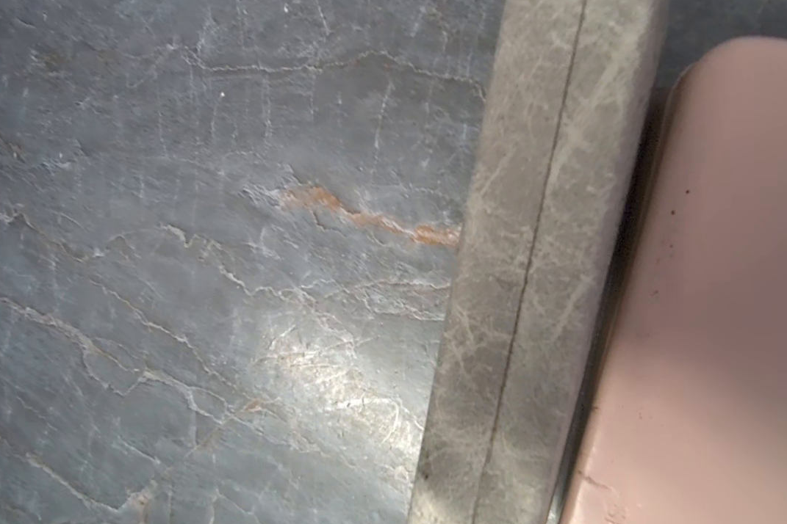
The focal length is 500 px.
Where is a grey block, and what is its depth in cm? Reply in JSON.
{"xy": [623, 20], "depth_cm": 9.9}
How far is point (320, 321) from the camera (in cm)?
19.7
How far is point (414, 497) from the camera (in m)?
0.125
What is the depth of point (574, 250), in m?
0.107
